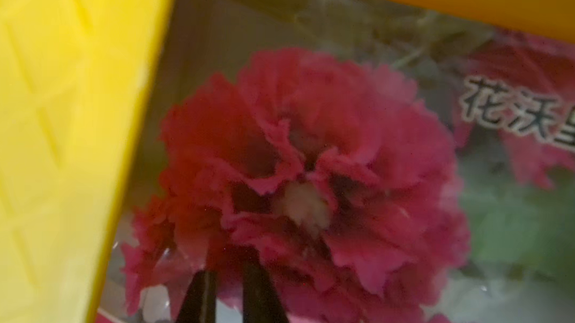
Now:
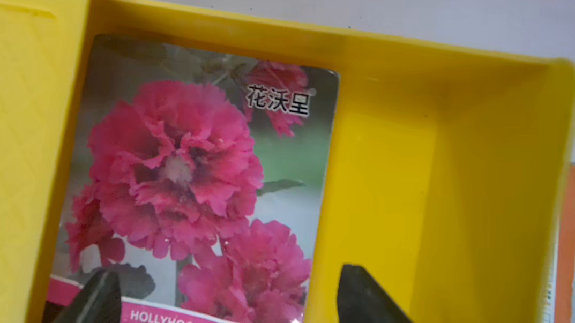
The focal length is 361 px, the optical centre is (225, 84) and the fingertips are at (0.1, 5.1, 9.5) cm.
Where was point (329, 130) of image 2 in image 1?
out of view
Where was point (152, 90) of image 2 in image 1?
[273, 63]
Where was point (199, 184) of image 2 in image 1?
[341, 237]
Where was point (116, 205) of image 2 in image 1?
[198, 238]
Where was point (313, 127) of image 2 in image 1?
out of view
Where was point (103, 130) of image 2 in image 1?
[186, 118]
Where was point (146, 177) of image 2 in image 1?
[249, 205]
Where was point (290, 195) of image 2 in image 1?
[523, 292]
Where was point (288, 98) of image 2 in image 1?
[555, 114]
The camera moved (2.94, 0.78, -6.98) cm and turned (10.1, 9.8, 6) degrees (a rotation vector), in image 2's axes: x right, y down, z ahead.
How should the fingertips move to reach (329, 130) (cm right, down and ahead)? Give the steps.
Match in image 1: out of view, so can't triangulate
Depth by eye: about 15.2 cm
Right of the camera = (x - centre x) * depth / focal length = (329 - 225) * 15.2 / 361 = 4.4 cm
Down from the camera = (y - centre y) * depth / focal length = (130 - 84) * 15.2 / 361 = 1.9 cm
Offset = (right, down, depth) - fingertips = (4.4, 1.9, 15.2) - (0.1, 5.1, 9.5) = (4.3, -3.2, 5.7) cm
Is that point where the fingertips would close? no
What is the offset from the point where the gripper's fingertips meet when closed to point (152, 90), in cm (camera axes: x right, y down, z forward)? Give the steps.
Match in image 1: (273, 63)
Lens distortion: small
Corrected for the turn = (273, 63) rotated by (-10.1, -9.8, -6) degrees = (212, 125)
Parallax in x = 212 - 152 = 60 px
Pixels from centre = 212 - 225 = -13 px
Depth = (focal length * move right - pixels from centre * move ahead) / parallax = (361 * 2.94 - (-13) * (-6.98)) / 60 = (1061.34 - 90.74) / 60 = 970.6 / 60 = 16.2 cm
Right of the camera = (x - centre x) * depth / focal length = (152 - 225) * 16.2 / 361 = -3.3 cm
Down from the camera = (y - centre y) * depth / focal length = (90 - 84) * 16.2 / 361 = 0.3 cm
Offset = (right, down, depth) - fingertips = (-3.3, 0.3, 16.2) - (0.1, 5.1, 9.5) = (-3.4, -4.8, 6.7) cm
Is that point where the fingertips would close? no
